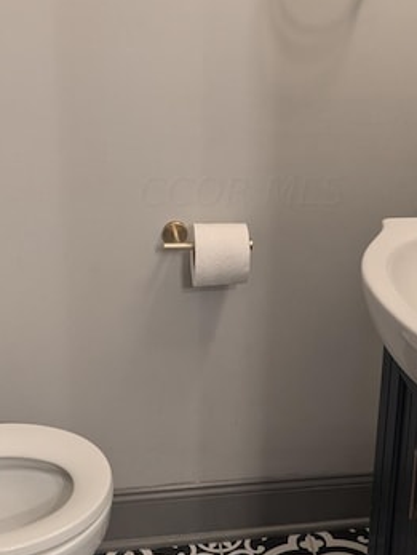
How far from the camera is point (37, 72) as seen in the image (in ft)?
6.25

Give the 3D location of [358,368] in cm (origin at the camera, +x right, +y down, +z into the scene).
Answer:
(35, 21, 228)

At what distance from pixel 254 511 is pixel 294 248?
0.66 meters

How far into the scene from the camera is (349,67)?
6.54 ft

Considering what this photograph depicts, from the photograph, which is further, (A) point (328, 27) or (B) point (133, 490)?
(B) point (133, 490)

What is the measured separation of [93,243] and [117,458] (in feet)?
1.74

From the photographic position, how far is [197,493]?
234cm

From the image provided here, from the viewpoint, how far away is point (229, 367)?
2231 millimetres

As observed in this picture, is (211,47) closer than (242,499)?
Yes

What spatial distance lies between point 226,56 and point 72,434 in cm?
83

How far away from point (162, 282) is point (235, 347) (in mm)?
234

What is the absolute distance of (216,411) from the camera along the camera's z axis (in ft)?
7.46

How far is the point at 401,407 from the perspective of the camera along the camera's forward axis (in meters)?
1.77

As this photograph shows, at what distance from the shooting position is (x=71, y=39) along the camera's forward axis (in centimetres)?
189

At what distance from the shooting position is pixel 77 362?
7.14 ft

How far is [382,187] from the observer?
211cm

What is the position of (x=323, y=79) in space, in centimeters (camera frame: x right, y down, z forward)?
(24, -41, 200)

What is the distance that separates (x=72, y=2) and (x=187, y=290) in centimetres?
66

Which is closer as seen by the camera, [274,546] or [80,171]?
[80,171]

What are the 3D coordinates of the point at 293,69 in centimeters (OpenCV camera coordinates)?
(17, -42, 198)

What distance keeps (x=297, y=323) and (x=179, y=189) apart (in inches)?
16.6
